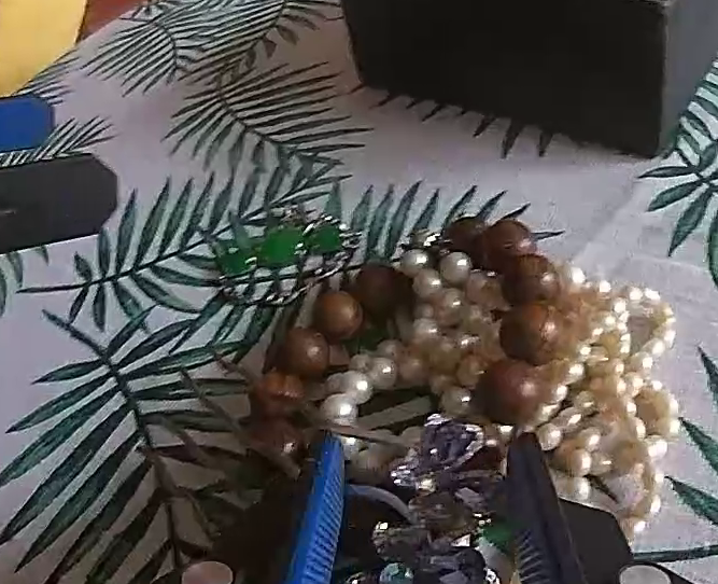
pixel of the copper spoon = No copper spoon visible.
the point at (69,366) distance from viewpoint (centimeters) = 19
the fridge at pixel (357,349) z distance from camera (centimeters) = Not visible.
depth at the black box at pixel (540,5) (centimeters) = 18
the point at (221,214) depth estimate (centimeters) = 23
